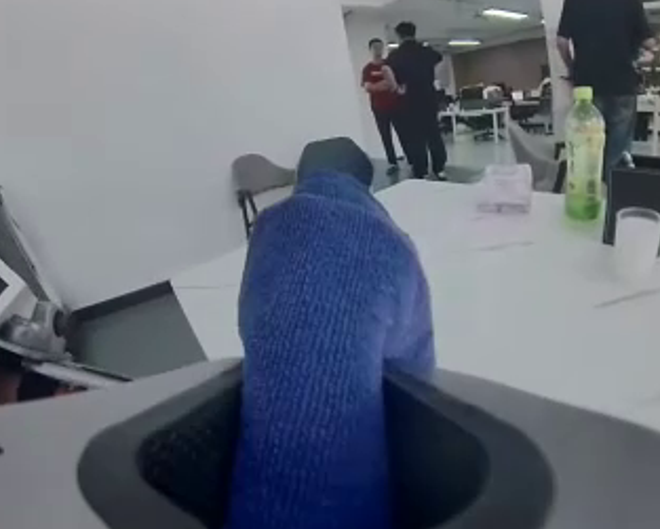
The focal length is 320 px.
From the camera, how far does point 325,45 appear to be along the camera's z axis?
6.570ft

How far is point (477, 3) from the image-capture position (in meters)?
3.97

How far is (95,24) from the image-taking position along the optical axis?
121.2 cm

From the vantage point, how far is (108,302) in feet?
5.99

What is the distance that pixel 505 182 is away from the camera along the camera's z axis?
0.55m

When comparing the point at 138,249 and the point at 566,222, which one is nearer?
the point at 566,222

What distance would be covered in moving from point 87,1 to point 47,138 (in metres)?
0.84

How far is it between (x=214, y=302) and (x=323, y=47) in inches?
88.94

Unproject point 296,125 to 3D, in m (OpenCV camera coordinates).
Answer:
(-0.238, -0.984, 2.102)

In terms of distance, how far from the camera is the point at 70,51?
120.2cm

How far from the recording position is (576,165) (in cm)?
43.0

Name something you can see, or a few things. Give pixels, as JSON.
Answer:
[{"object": "cloth", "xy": [319, 340]}]

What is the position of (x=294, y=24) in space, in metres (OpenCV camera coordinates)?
(-0.242, -1.674, 1.821)

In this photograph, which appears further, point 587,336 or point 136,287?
point 136,287

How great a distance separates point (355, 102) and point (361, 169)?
104.2cm

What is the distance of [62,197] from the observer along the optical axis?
1477mm

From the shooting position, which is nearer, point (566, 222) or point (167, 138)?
point (566, 222)

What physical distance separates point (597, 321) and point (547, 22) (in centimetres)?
327.5
